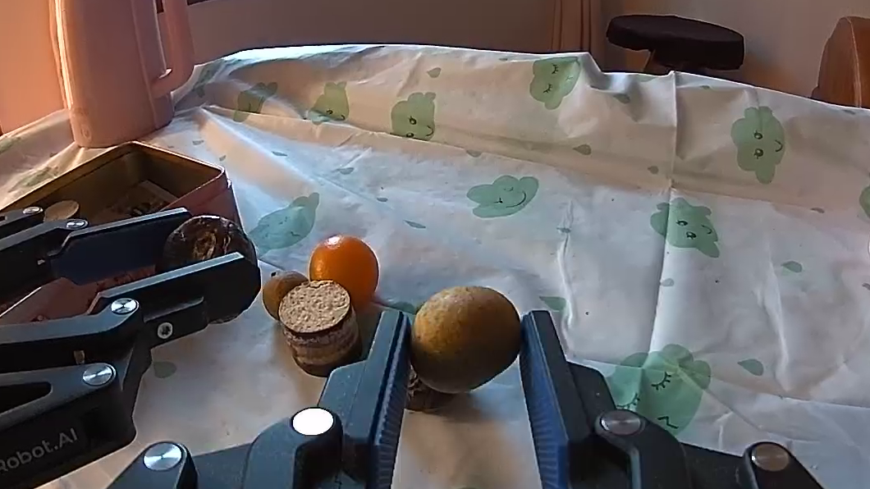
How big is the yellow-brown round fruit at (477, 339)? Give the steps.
True span ≈ 2.4 cm
Edges: (412, 339), (519, 339)
Span in pixels = 519 - 412 = 107 px
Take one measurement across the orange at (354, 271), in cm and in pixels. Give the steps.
True span ≈ 3.5 cm
Edges: (316, 247), (376, 286)
Span in pixels = √((376 - 316)² + (286 - 247)²) = 72 px
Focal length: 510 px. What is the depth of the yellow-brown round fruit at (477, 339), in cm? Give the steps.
Distance from the camera = focal length × true span / span in pixels = 510 × 2.4 / 107 = 11.4 cm
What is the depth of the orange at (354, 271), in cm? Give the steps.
Distance from the camera = focal length × true span / span in pixels = 510 × 3.5 / 72 = 24.8 cm
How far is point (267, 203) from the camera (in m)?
0.338
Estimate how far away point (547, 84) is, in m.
0.408
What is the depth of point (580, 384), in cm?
9.1
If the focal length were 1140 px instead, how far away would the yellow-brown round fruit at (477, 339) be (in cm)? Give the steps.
Distance from the camera = focal length × true span / span in pixels = 1140 × 2.4 / 107 = 25.6 cm
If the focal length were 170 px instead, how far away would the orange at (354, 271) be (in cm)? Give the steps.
Distance from the camera = focal length × true span / span in pixels = 170 × 3.5 / 72 = 8.3 cm
